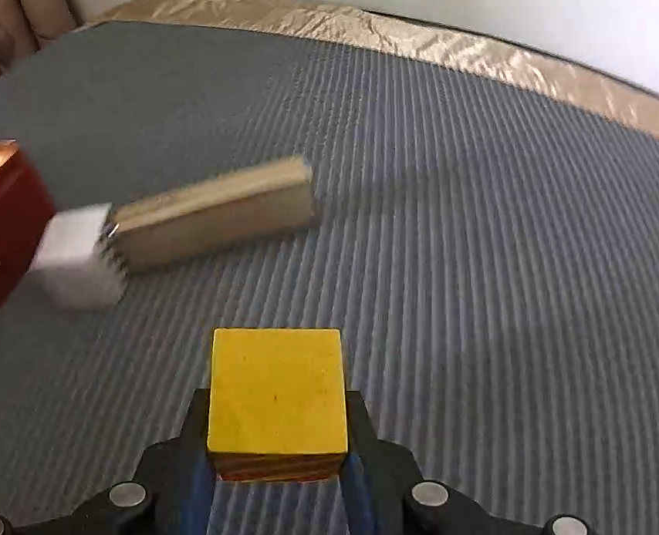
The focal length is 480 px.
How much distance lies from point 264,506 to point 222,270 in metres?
0.094

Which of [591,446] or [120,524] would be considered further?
[591,446]

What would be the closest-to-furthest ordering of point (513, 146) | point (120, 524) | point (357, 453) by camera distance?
point (120, 524)
point (357, 453)
point (513, 146)

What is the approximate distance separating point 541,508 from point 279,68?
0.875ft

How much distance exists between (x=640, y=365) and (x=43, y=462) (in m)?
0.237

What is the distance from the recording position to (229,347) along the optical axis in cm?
11.1

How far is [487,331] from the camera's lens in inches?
6.88

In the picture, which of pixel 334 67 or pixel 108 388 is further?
pixel 334 67

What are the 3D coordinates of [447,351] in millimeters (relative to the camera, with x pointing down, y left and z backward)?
(30, -44, -170)

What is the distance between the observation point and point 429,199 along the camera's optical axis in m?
0.212

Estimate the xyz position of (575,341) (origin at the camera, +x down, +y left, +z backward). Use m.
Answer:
(0.029, -0.100, -0.172)

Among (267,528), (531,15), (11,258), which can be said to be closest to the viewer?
(267,528)

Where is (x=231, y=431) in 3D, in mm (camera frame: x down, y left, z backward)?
(35, 21, -97)

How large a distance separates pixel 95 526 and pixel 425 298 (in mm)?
145

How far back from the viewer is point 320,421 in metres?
0.100

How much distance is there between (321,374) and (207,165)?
0.149 m

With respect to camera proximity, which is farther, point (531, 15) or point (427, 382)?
point (531, 15)

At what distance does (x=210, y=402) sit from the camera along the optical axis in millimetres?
101

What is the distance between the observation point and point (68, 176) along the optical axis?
225 mm

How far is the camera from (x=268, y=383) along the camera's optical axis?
105 mm

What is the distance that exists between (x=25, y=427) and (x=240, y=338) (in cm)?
10.8

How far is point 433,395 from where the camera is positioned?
160mm

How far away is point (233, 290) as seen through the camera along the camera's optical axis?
183 millimetres
